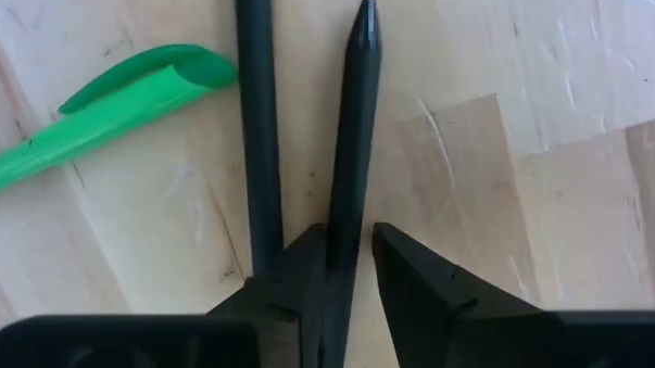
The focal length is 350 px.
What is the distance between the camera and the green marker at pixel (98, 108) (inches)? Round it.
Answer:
4
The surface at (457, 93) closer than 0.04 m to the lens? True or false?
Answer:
False
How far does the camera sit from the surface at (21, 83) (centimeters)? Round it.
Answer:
11
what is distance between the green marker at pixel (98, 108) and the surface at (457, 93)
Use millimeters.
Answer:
107
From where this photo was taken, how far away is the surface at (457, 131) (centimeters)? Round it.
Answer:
11
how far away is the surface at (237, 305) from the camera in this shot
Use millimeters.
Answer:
59
